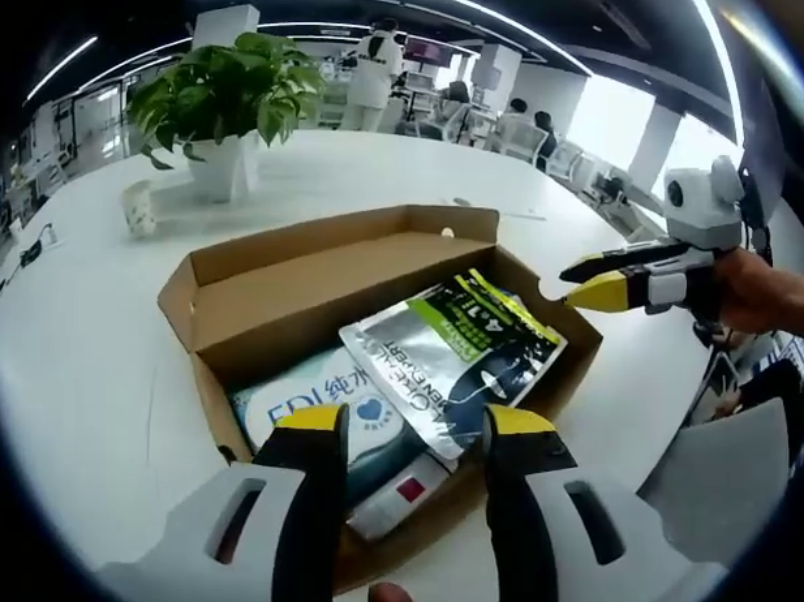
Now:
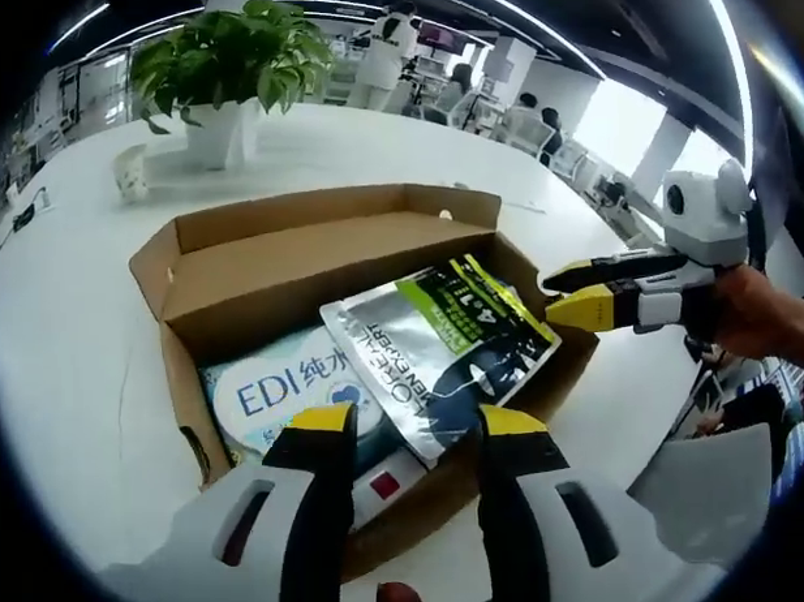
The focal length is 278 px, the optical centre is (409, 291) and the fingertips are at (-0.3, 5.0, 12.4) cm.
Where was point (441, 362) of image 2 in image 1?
[454, 372]
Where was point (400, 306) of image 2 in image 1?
[413, 323]
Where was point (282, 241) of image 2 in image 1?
[296, 269]
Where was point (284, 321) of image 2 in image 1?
[306, 344]
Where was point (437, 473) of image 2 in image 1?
[460, 475]
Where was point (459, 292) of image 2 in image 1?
[466, 305]
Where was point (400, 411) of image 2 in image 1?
[420, 419]
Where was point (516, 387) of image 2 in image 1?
[526, 389]
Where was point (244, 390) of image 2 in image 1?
[274, 410]
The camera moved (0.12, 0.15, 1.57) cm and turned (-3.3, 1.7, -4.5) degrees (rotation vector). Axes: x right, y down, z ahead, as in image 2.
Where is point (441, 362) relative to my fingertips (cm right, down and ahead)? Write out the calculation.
In image 1: (454, 372)
Lens distortion: small
Corrected for the turn = (454, 372) rotated by (3.3, -1.7, 4.5) degrees = (439, 358)
Parallax in y = 358 - 362 = -4 px, too small to triangulate
Estimated depth: about 17.4 cm
Right of the camera: about 2.0 cm
Down from the camera: about 4.6 cm
From the fingertips = (right, down, depth) - fingertips = (2.0, 4.6, 17.4) - (-0.3, 5.0, 12.4) = (2.3, -0.4, 5.0) cm
Is that point where the fingertips would close? no
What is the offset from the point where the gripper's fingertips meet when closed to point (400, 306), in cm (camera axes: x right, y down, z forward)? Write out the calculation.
In image 1: (413, 323)
Lens distortion: small
Corrected for the turn = (413, 323) rotated by (3.3, -1.7, 4.5) degrees = (403, 307)
Parallax in x = 403 - 400 = 3 px, too small to triangulate
Estimated depth: about 19.7 cm
Right of the camera = (x - centre x) * depth / focal length = (400 - 409) * 19.7 / 278 = -0.6 cm
Down from the camera = (y - centre y) * depth / focal length = (306 - 291) * 19.7 / 278 = 1.1 cm
From the fingertips = (right, down, depth) - fingertips = (-0.6, 1.1, 19.7) - (-0.3, 5.0, 12.4) = (-0.3, -3.9, 7.3) cm
Is that point where the fingertips would close? no
